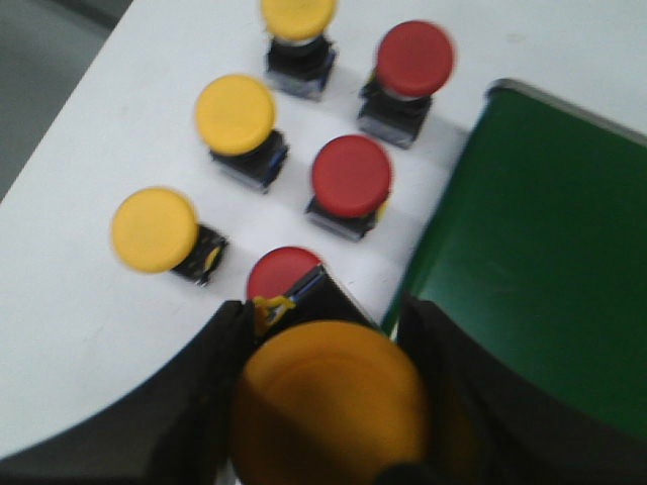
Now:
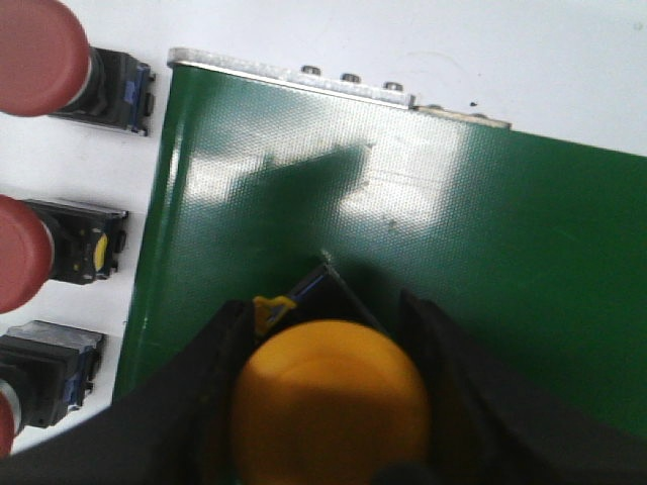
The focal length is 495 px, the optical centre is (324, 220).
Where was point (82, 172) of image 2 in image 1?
hidden
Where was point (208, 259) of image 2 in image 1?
[492, 215]
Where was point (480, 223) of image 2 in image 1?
out of view
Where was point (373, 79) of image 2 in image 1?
hidden
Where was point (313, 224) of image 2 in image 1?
[571, 210]
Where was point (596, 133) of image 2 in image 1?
out of view
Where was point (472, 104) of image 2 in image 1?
out of view
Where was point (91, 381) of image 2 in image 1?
hidden
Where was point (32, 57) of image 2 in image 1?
[416, 64]
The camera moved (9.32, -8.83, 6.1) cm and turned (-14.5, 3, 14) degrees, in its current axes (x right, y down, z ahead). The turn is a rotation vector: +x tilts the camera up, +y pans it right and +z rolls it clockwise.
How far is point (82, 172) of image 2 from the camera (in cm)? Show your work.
Same point in image 1: hidden, so can't triangulate
Depth ≈ 22.5 cm
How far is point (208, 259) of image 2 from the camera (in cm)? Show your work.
Same point in image 1: (492, 215)
Lens distortion: small
With the camera's turn undone = (492, 215) rotated by (14.5, -3, -14) degrees = (449, 50)
Disparity in x = 449 - 208 = 241 px
Pixels from centre = 449 - 324 = 125 px
Depth = (focal length × move right - pixels from centre × move ahead) / disparity = (495 × 9.32 - 125 × 6.1) / 241 = (4613.4 - 762.5) / 241 = 3850.9 / 241 = 16.0 cm
